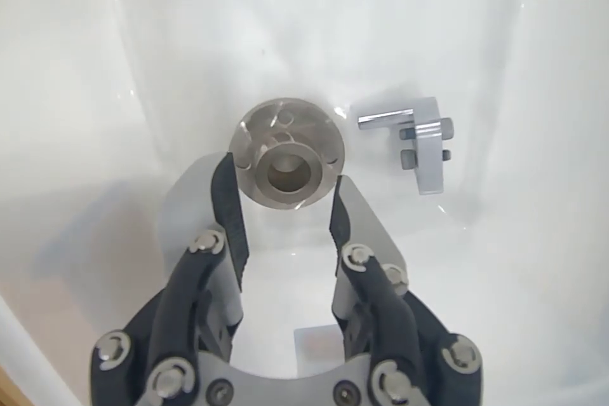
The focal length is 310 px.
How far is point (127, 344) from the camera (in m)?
0.07
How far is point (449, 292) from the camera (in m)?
0.20
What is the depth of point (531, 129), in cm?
14.7
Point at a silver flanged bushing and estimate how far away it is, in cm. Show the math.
Pixel: (286, 147)
Edge pixels: (275, 99), (301, 206)
Size in the image = √((301 - 275)² + (206 - 99)²) = 110 px
True size ≈ 4.9 cm
Depth = focal length × true size / size in the image = 310 × 4.9 / 110 = 13.8 cm
